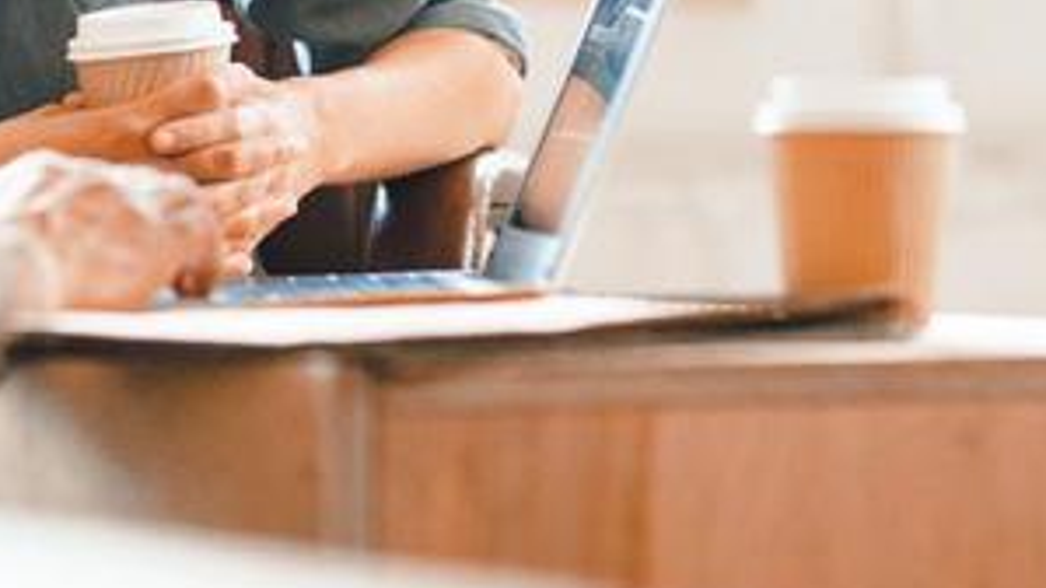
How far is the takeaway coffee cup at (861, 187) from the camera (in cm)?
160.5
